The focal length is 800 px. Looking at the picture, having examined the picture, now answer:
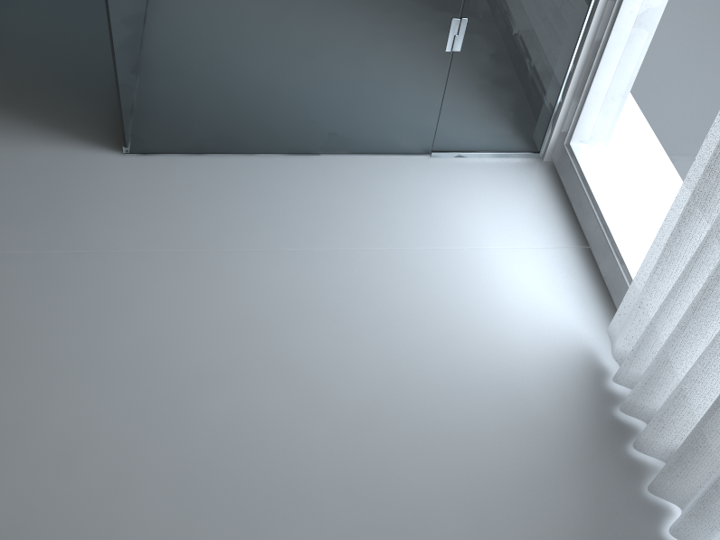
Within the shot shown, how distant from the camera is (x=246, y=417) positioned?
164 cm

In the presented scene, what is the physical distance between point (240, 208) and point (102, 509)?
0.83 metres

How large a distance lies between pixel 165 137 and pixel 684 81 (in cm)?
128

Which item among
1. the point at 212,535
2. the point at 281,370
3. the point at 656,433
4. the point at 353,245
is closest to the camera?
the point at 212,535

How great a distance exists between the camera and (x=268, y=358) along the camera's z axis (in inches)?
68.7

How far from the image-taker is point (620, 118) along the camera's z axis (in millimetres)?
2001

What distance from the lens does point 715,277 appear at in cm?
137

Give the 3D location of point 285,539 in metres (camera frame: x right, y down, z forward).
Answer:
(-0.14, 0.49, 1.48)

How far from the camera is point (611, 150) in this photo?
2.05 m

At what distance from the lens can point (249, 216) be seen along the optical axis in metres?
2.03

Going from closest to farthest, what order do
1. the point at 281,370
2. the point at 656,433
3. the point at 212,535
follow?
the point at 212,535, the point at 656,433, the point at 281,370

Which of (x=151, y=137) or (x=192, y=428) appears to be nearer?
(x=192, y=428)

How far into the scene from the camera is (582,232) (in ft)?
6.95

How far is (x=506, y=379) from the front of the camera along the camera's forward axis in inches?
69.9

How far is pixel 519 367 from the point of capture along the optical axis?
1.80 meters

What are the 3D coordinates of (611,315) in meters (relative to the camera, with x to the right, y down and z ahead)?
(0.60, 0.11, 1.93)

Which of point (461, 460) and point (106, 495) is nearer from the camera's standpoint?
point (106, 495)

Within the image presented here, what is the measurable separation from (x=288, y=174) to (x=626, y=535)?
3.92ft

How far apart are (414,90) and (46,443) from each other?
4.01ft

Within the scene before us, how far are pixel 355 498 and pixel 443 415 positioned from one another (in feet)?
0.88

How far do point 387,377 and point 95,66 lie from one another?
1368 millimetres

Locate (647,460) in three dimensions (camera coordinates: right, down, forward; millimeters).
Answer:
(592, 392, 1677)
